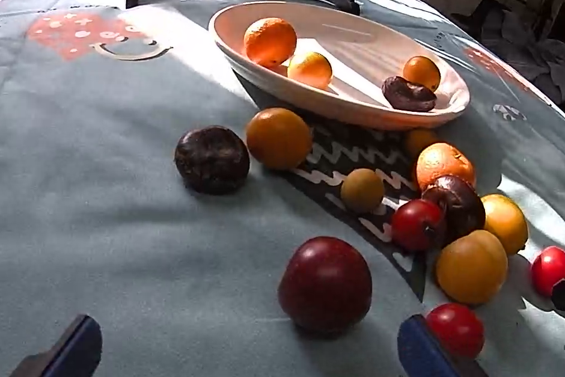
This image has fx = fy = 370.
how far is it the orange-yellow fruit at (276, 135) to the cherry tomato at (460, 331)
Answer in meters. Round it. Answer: About 0.14 m
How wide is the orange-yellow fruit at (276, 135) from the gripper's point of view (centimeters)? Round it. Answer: About 4 cm
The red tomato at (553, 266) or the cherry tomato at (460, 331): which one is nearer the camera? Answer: The cherry tomato
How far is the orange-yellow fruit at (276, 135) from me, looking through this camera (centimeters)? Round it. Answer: About 21 cm
